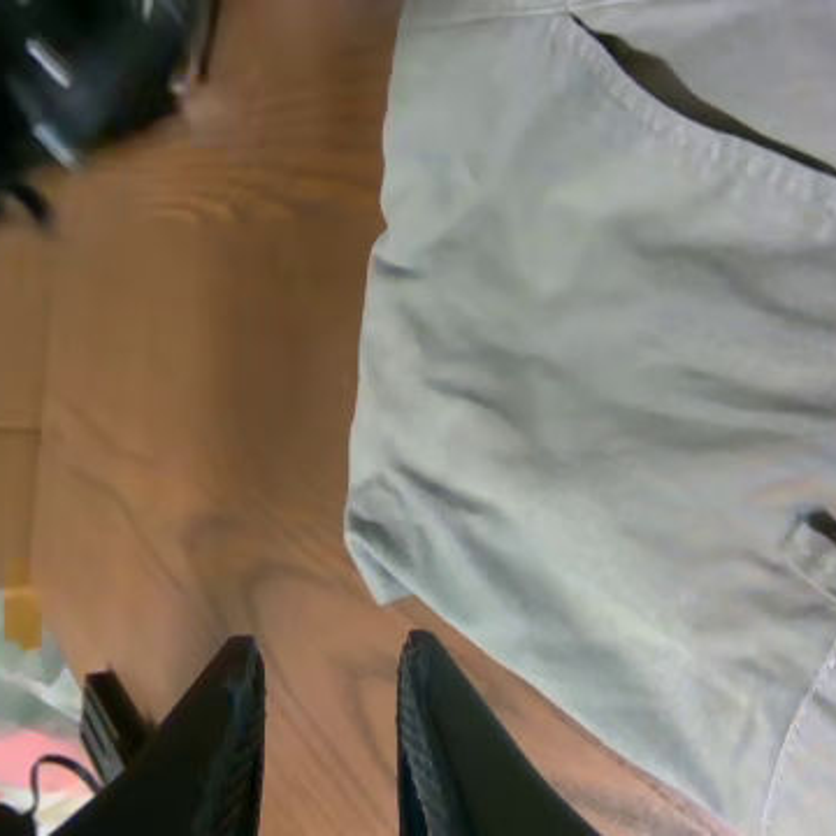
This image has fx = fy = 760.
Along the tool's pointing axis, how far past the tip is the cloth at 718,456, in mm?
~80 millimeters
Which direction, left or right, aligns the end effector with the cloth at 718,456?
right
